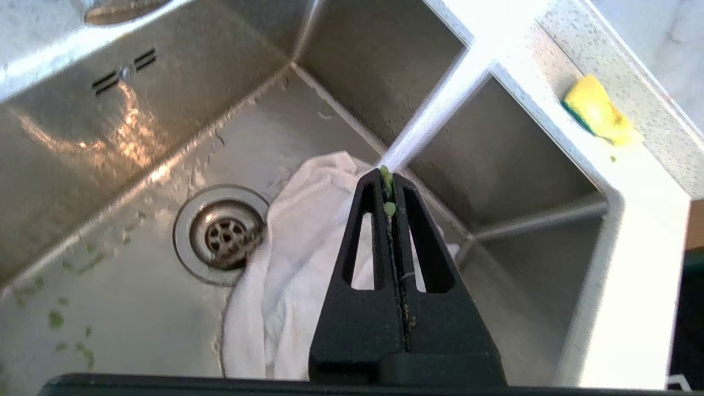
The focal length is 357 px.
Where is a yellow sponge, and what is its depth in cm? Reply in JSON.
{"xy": [596, 110], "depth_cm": 39.4}
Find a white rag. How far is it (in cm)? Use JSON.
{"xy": [298, 242], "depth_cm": 45.5}
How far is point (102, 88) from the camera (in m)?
0.247
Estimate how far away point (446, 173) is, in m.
0.534
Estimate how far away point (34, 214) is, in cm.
28.6
